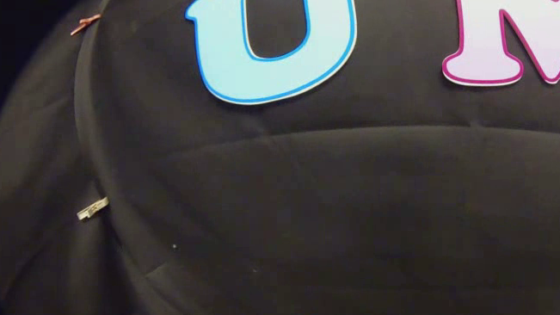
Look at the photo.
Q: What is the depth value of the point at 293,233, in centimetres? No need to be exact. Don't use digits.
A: fifty-four centimetres
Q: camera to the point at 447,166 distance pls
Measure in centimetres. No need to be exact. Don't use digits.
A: thirty-six centimetres
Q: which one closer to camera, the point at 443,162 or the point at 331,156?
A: the point at 443,162
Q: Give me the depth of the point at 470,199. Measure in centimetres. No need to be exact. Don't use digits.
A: thirty-six centimetres
